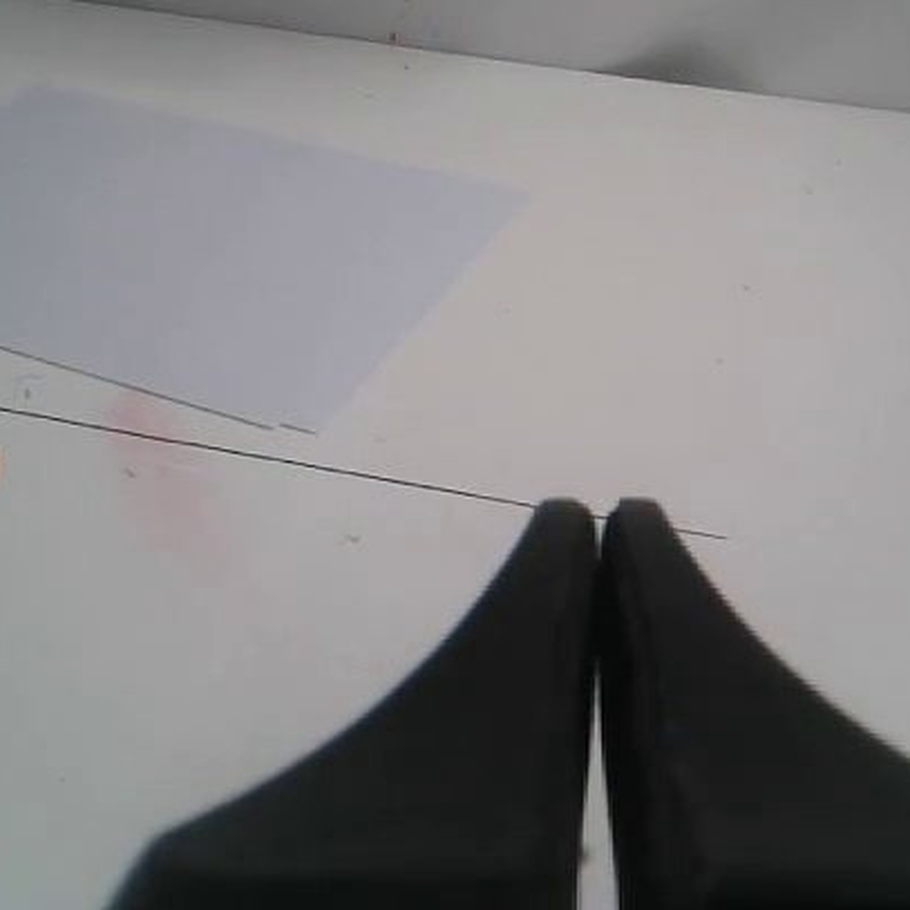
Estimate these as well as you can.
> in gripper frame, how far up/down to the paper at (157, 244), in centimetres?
down by 6.6 centimetres
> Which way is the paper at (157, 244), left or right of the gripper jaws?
left
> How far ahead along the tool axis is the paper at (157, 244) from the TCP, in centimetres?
38.6 centimetres
